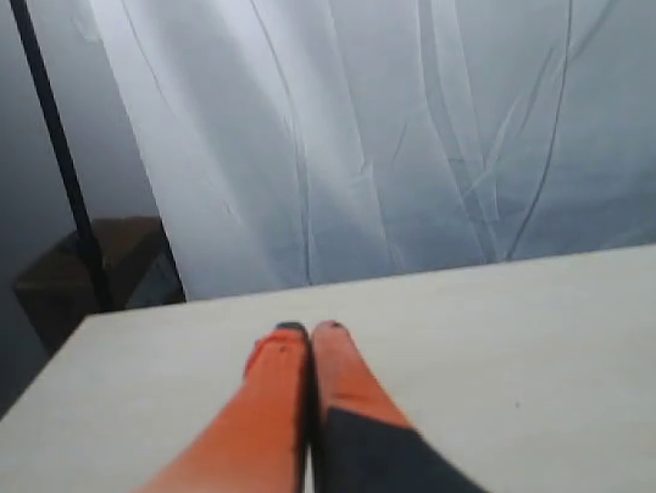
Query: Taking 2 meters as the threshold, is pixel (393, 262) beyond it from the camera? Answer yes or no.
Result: No.
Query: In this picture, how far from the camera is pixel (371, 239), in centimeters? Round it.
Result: Roughly 85 centimeters.
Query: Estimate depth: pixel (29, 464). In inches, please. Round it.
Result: That's 21 inches.
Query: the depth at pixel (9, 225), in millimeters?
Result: Depth: 983 millimeters.
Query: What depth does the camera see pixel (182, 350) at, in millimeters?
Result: I'd estimate 661 millimeters.
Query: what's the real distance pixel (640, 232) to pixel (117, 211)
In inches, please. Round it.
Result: Close to 31 inches.
